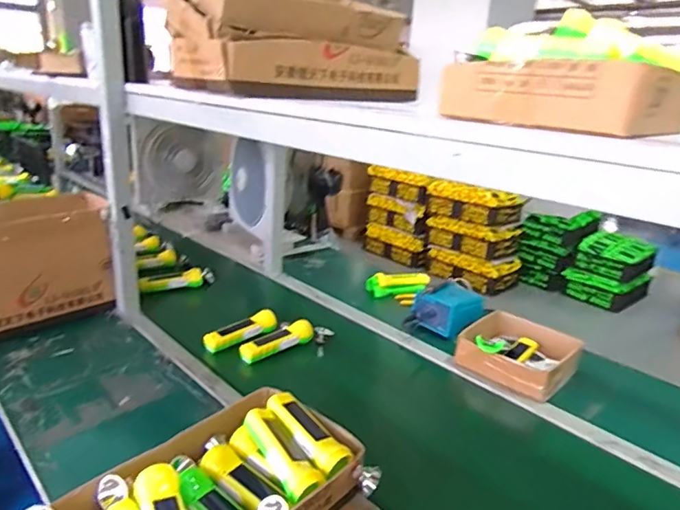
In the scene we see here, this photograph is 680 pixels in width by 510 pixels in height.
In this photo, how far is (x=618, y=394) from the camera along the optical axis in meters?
1.02

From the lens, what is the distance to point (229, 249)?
5.485 feet

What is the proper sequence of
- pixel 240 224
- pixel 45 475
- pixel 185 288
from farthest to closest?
pixel 240 224
pixel 185 288
pixel 45 475

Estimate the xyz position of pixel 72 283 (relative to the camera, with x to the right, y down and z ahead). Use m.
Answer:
(-0.592, 0.063, 1.112)

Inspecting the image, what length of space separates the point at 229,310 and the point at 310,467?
80.2 centimetres

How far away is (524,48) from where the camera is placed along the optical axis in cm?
59.8

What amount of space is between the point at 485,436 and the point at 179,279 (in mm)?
838

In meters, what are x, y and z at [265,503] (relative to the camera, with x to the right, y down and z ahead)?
(-0.093, 0.309, 0.624)

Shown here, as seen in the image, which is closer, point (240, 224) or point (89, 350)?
point (89, 350)

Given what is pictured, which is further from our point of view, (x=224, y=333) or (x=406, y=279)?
(x=406, y=279)

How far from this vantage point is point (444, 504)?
1.03m

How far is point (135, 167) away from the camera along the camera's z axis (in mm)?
1878

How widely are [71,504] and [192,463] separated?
15.3cm

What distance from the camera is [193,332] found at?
1370mm

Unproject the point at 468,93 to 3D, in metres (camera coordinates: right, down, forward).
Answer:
(0.140, -0.177, 0.549)

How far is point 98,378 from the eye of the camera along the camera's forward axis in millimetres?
944

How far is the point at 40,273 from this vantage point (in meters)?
1.06

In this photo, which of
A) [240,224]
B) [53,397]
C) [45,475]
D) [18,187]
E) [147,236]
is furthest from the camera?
[18,187]

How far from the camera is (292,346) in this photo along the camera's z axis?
3.561ft

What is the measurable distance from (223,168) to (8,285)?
44.61 inches

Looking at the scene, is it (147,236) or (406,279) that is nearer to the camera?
(406,279)

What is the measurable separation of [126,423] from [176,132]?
1.28 m

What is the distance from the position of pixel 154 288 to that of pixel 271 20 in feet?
2.63
